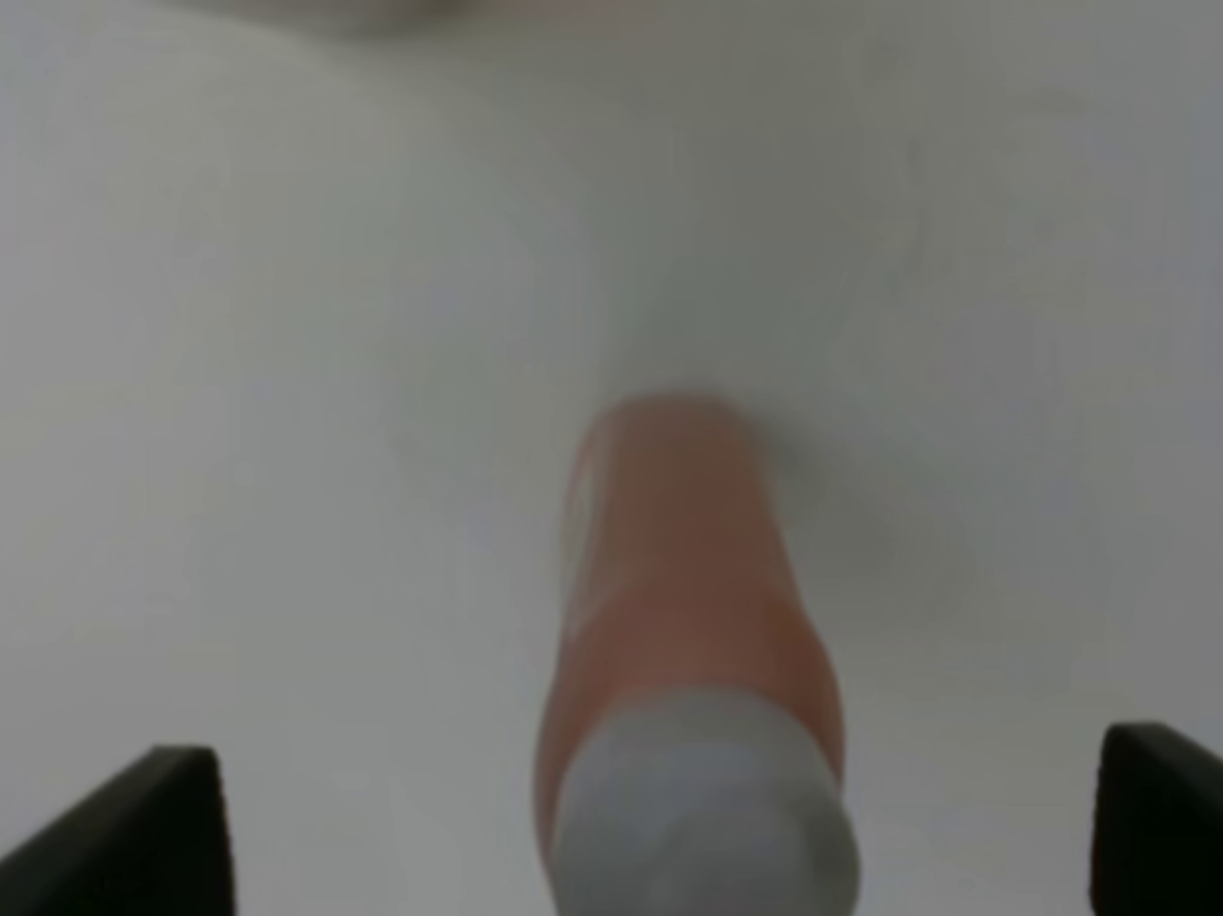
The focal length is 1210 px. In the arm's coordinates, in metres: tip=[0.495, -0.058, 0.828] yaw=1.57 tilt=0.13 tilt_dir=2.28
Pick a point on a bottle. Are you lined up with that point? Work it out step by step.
Bottle: at (683, 605)
Where the gripper would land: (666, 800)
Offset right in the picture ≈ 0.003 m
Offset up in the picture ≈ 0.017 m
Picture right, in the arm's axes = (cos(yaw), sin(yaw)) = (cos(1.57), sin(1.57)) = (0.001, 1.000)
Picture up, in the arm's axes = (-sin(yaw), cos(yaw)) = (-1.000, 0.001)
Move = offset right * picture right + offset up * picture up = 0.003 * (0.001, 1.000) + 0.017 * (-1.000, 0.001) = (-0.017, 0.003) m
Target = tip + move = (0.495, -0.058) + (-0.017, 0.003) = (0.478, -0.055) m
Distance to move = sqrt((-0.017)^2 + 0.003^2) = 0.017 m
Lined up (within 0.02 m)? 0.017 < 0.02, so yes
